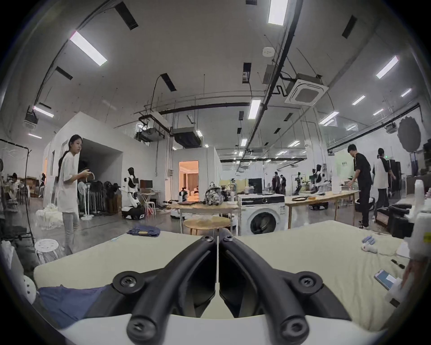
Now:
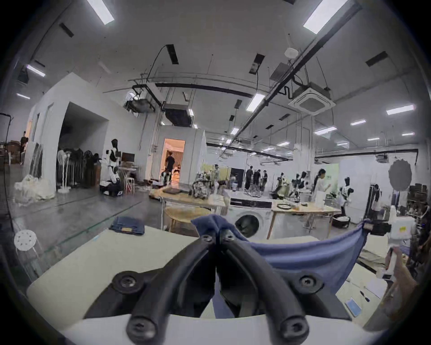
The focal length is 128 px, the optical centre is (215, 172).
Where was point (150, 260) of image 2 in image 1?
[160, 253]
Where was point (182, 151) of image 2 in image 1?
[198, 172]
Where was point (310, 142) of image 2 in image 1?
[319, 135]
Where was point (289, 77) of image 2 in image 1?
[277, 75]
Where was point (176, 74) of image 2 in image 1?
[177, 100]
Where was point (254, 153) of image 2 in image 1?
[269, 161]
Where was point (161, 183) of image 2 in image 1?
[181, 202]
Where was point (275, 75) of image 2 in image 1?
[266, 78]
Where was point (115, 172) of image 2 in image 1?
[135, 198]
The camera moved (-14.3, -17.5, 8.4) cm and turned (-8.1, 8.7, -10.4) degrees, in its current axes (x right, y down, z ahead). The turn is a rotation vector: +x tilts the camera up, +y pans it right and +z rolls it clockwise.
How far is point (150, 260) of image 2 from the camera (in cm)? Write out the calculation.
Match in image 1: (160, 253)
Lens distortion: too large to triangulate
Estimated depth ≈ 57.1 cm
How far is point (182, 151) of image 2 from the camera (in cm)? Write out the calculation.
Match in image 1: (198, 172)
Lens distortion: small
Without the rotation = (198, 172) rotated by (8.1, -8.7, 10.4) degrees = (179, 149)
Parallax in x = 179 - 182 = -3 px, too small to triangulate
Estimated depth ≈ 637.1 cm
